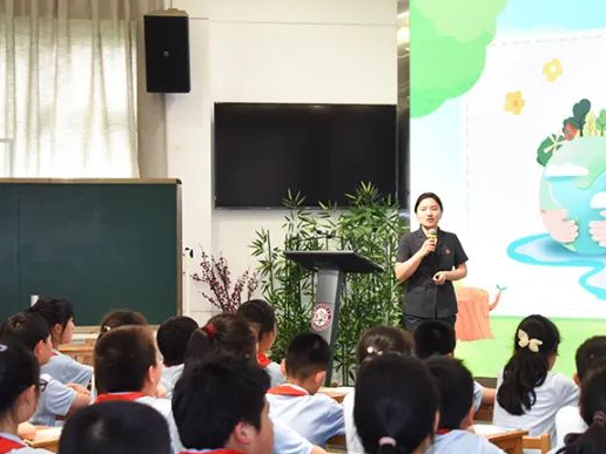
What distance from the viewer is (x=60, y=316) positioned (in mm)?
5581

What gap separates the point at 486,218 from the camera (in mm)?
8668

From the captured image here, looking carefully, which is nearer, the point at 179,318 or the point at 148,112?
the point at 179,318

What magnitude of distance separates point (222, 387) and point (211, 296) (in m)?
6.42

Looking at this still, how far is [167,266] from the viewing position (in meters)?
8.58

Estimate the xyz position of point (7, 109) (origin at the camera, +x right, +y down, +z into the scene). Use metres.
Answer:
(-1.91, -0.76, 8.84)

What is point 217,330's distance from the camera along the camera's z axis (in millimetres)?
4212

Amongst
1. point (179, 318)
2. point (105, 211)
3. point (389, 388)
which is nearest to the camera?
point (389, 388)

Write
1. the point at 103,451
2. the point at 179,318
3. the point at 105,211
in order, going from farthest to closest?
1. the point at 105,211
2. the point at 179,318
3. the point at 103,451

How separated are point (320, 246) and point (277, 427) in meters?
5.64

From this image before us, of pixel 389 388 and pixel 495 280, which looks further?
pixel 495 280

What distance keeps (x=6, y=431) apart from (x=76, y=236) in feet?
18.3

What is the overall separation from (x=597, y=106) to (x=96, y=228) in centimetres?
324

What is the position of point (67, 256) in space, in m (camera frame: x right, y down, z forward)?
(-1.47, 0.18, 8.47)

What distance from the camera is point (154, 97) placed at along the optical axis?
9027 mm

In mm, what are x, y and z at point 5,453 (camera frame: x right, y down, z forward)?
(-632, 484, 2891)

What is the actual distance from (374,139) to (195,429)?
6.64 metres

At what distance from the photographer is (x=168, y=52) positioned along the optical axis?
8807 mm

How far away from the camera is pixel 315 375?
13.1 ft

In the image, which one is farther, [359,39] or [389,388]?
[359,39]

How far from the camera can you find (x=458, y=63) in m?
8.76

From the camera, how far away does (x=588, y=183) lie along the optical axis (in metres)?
8.23

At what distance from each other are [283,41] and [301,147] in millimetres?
737
